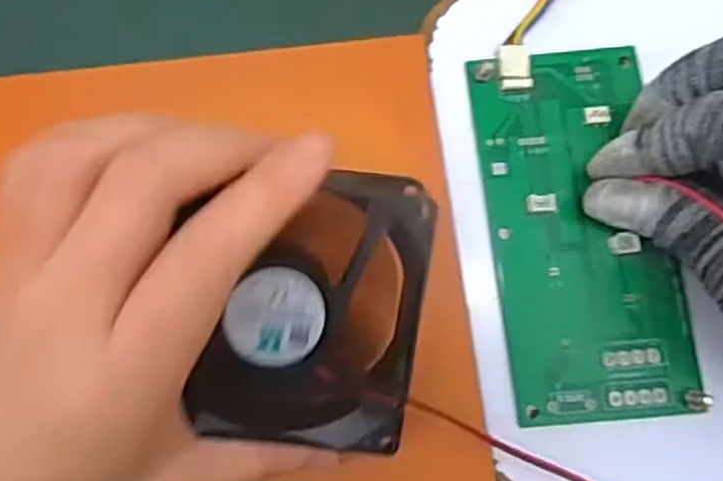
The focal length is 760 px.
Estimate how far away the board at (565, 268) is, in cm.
27.5
